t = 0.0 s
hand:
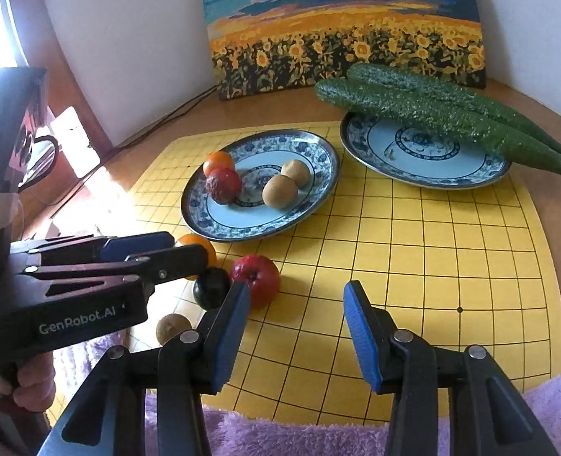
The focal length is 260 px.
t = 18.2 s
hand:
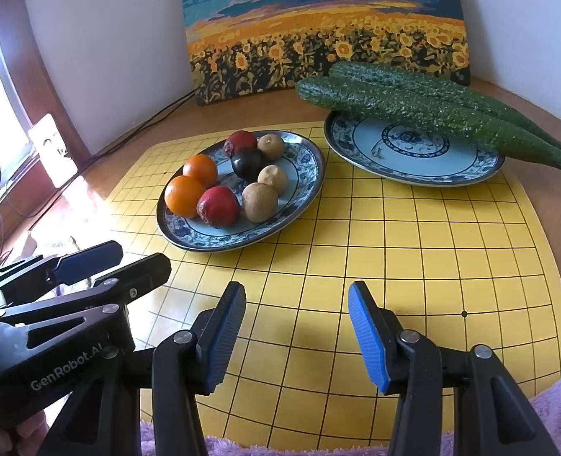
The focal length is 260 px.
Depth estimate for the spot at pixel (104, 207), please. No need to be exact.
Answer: It's about 11 inches away.
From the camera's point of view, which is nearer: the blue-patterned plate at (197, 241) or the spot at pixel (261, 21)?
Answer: The nearer one is the blue-patterned plate at (197, 241).
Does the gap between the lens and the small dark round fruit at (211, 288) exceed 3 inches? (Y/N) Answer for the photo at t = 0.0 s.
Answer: Y
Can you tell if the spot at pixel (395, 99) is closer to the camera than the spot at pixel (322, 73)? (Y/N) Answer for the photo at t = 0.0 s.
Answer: Y
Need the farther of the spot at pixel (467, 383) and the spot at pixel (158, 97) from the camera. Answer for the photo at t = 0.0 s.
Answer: The more distant is the spot at pixel (158, 97).
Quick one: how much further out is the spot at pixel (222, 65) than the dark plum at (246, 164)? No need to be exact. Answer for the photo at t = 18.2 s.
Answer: Around 7 inches, I think.
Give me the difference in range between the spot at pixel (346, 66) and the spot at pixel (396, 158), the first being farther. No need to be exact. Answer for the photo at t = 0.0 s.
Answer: Depth difference is 6 inches.
